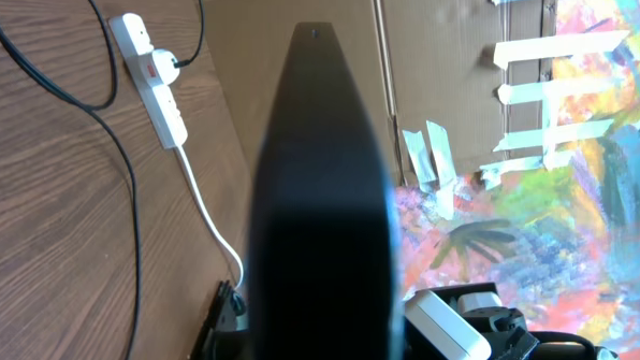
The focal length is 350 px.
[request] what depth is the surface at column 411, row 175 at
[reply] 103.4 centimeters
[request] what depth is the surface at column 482, row 180 at
[reply] 104.8 centimeters
[request] what depth is the surface at column 490, row 241 at
[reply] 114.6 centimeters
[request] what depth is the surface at column 56, row 242 at
[reply] 34.2 centimeters
[request] what depth is the surface at column 90, row 36 at
[reply] 45.0 centimeters
[request] what depth is the surface at column 67, row 112 at
[reply] 38.8 centimeters
